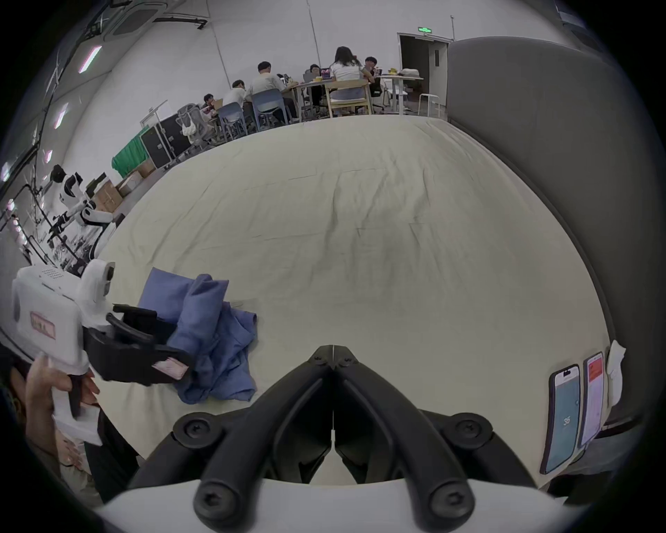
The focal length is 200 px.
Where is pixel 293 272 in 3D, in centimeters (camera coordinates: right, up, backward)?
(-5.9, -0.8, -29.5)

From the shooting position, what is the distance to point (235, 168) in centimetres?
62.7

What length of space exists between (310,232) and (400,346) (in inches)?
9.24

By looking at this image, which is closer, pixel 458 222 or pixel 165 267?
pixel 458 222

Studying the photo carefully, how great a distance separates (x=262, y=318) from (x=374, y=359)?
0.16 meters

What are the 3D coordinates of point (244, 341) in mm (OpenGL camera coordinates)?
(-114, -96, -226)

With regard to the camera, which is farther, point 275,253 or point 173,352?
point 275,253

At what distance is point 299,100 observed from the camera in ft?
8.11

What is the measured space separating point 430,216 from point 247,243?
1.136ft

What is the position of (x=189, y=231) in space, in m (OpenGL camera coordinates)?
(-0.373, 0.091, -0.422)

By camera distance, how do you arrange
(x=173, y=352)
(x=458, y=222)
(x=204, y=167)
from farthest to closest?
(x=204, y=167) → (x=458, y=222) → (x=173, y=352)

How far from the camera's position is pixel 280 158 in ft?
1.96

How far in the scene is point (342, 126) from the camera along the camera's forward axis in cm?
76.8

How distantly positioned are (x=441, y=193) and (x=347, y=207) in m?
0.21

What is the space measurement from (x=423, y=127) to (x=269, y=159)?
26.84 inches

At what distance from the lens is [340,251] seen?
30.7 cm

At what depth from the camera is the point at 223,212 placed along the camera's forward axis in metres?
0.44

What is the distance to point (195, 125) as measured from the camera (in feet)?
7.35

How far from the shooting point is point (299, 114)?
2599 millimetres

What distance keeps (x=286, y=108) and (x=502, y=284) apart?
338.8cm

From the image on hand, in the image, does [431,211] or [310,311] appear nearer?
[310,311]

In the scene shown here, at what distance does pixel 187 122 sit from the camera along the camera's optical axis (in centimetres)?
213.7

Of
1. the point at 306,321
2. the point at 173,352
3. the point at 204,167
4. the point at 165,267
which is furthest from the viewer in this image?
the point at 204,167
